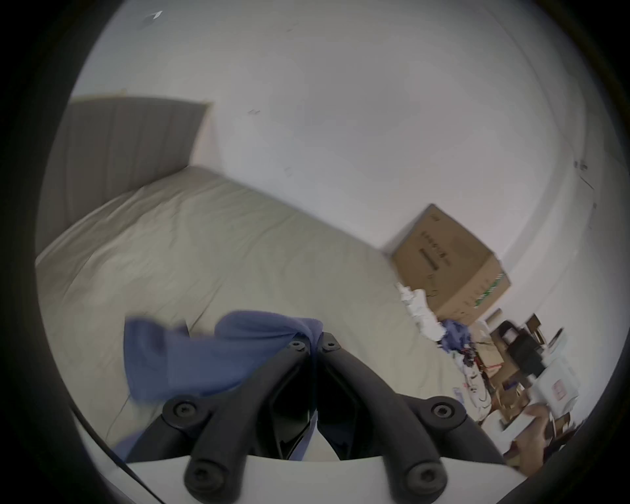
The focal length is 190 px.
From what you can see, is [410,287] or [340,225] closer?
[410,287]

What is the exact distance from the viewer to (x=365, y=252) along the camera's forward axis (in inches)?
42.64

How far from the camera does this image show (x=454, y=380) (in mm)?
539

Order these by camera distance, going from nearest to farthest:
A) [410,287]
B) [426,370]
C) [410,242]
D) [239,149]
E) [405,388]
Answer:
1. [405,388]
2. [426,370]
3. [239,149]
4. [410,287]
5. [410,242]

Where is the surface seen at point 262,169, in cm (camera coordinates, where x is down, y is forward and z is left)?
(-47.1, 96.3, 30.2)

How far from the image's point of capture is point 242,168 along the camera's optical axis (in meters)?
0.949

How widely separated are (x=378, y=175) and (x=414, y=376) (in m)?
1.018

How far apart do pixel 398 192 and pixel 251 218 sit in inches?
34.87

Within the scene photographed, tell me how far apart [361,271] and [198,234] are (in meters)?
0.703

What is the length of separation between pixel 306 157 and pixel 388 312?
0.877 metres

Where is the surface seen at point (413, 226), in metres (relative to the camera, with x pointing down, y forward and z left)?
(-0.185, 1.198, -0.694)

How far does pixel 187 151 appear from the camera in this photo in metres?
0.735

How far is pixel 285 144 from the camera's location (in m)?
0.894

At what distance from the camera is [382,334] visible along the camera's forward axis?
1.911 ft

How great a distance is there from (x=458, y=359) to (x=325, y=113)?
4.742 ft

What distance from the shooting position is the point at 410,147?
35.21 inches

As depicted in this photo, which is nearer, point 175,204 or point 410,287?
point 175,204

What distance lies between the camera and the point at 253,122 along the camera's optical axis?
809mm

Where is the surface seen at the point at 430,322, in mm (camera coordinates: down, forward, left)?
(333, 744, -551)

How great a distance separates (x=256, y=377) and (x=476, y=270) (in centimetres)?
98.8

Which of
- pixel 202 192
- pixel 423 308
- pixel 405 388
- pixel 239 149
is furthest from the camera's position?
pixel 239 149

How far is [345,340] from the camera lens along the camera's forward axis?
48.8cm

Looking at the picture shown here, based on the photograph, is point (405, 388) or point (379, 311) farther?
point (379, 311)
